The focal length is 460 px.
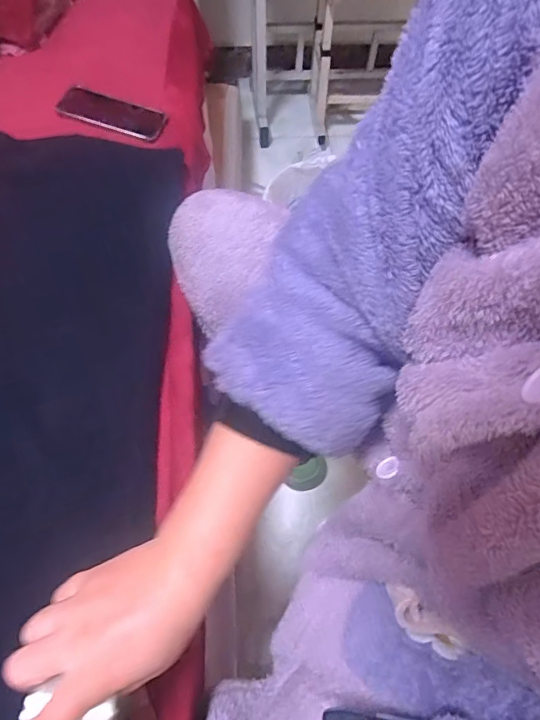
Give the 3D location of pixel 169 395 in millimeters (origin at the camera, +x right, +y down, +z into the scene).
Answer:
(-111, 40, 512)

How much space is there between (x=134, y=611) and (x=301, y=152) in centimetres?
135.8

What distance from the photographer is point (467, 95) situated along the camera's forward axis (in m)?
0.217

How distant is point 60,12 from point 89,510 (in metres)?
0.935

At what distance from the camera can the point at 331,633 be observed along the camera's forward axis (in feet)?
1.265

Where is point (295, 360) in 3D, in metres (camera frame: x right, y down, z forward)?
(0.016, 0.000, 0.301)

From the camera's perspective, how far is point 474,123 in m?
0.221

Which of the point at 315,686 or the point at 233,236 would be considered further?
the point at 233,236

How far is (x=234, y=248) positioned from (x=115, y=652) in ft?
1.302

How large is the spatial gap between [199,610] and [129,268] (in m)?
0.408

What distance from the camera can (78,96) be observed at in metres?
0.734

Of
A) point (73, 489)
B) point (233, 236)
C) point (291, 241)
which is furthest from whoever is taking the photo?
point (233, 236)

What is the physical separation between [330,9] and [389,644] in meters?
1.354

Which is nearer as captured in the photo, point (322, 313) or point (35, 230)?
point (322, 313)

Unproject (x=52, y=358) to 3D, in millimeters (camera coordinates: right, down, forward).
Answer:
(-228, -2, 483)

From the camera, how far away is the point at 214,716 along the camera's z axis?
41.8 cm

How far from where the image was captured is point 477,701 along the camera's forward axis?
0.303 m

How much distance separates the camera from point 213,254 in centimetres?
53.7

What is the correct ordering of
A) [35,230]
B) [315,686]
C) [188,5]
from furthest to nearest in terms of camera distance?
[188,5] > [35,230] > [315,686]

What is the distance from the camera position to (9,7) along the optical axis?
0.796 m

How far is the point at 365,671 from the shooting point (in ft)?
1.122

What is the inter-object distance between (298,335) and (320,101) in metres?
1.301

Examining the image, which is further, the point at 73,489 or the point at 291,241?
the point at 73,489
